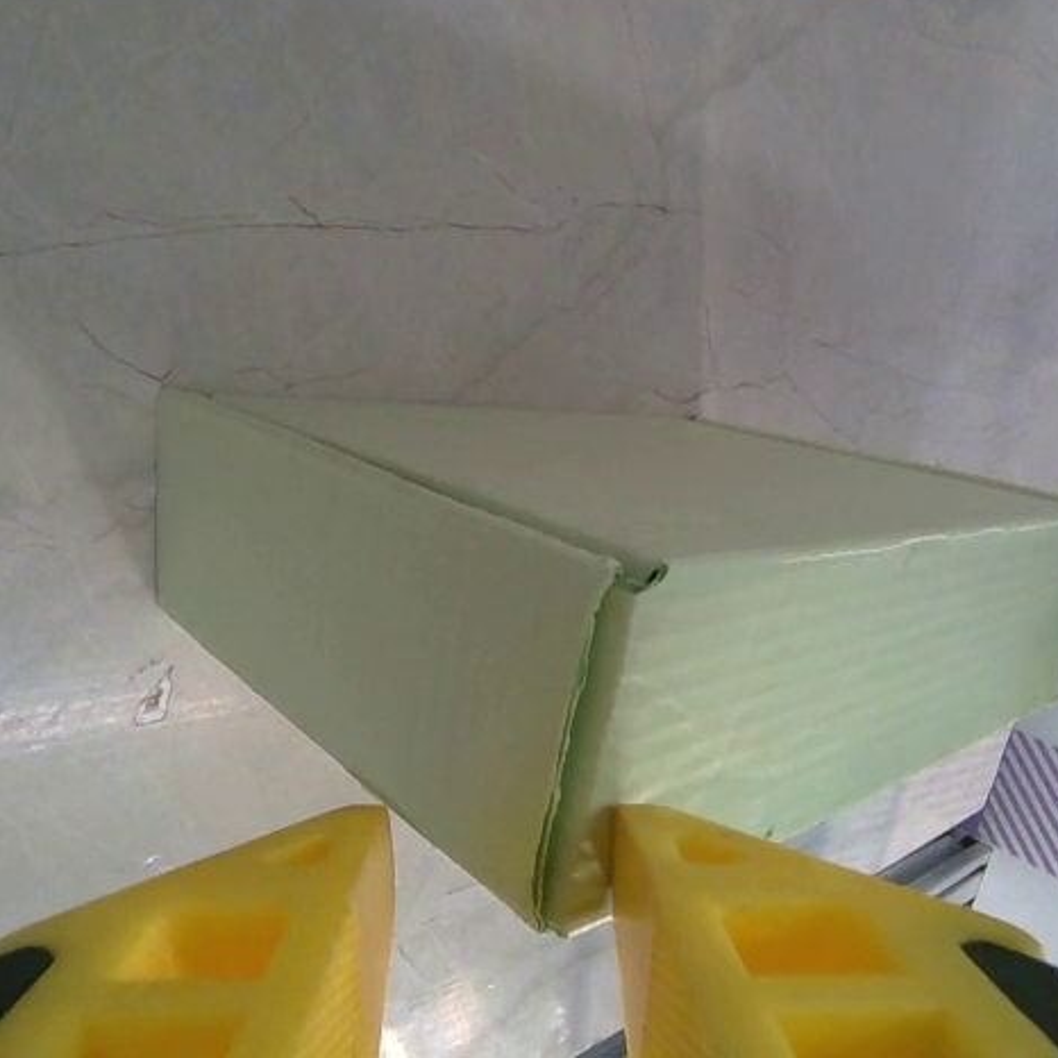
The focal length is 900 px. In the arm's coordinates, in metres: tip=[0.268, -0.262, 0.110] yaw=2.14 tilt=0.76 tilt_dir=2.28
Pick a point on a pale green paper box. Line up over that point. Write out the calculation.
Pale green paper box: pixel (539, 620)
Where the gripper would land: (496, 850)
Gap right in the image ≈ 0.006 m
Gap up in the image ≈ 0.026 m
Image right, in the arm's axes = (cos(yaw), sin(yaw)) = (cos(2.14), sin(2.14)) = (-0.539, 0.842)
Image up, in the arm's axes = (-sin(yaw), cos(yaw)) = (-0.842, -0.539)
Move = gap right · image right + gap up · image up = 0.006 · (-0.539, 0.842) + 0.026 · (-0.842, -0.539) = (-0.025, -0.009) m
Target = tip + move = (0.268, -0.262) + (-0.025, -0.009) = (0.243, -0.271) m
Distance to move = √((-0.025)² + (-0.009)²) = 0.027 m
Lined up before moving (within 0.02 m)? 0.027 ≥ 0.02, so no
